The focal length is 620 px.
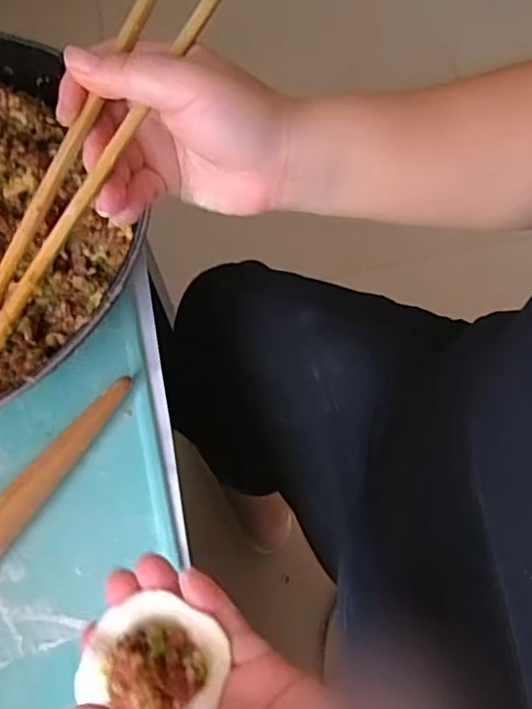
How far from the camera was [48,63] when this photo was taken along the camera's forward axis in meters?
0.47

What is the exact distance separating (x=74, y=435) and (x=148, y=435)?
48 mm

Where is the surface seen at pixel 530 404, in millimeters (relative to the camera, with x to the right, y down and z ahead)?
(100, 19, 227)

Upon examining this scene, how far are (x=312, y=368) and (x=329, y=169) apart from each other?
21.2cm

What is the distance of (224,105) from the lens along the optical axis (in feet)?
0.89

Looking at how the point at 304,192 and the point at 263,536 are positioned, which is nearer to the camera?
the point at 304,192

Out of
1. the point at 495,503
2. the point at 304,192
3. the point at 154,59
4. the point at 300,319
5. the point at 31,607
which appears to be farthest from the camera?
the point at 300,319

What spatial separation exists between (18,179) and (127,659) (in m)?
0.32

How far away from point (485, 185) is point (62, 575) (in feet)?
1.12

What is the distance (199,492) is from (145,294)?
1.660 feet

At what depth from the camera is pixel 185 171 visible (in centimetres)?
31.8

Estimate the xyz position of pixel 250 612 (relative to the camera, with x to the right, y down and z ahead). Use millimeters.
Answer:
(-18, 355, 872)

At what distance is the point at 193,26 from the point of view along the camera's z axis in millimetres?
286

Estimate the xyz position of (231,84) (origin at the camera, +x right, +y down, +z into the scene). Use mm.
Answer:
(-14, -120, 270)

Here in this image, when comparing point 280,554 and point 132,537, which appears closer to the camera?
point 132,537

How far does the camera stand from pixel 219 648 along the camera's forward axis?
0.25 metres

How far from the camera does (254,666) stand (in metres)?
0.25

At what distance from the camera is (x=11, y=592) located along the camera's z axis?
0.40m

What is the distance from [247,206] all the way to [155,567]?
0.17 meters

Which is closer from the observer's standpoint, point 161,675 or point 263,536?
point 161,675

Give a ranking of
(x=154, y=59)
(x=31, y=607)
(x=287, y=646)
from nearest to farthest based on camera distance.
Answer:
(x=154, y=59) < (x=31, y=607) < (x=287, y=646)

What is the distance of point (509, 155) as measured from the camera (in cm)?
32.0

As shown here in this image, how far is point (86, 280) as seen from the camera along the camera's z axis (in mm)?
438
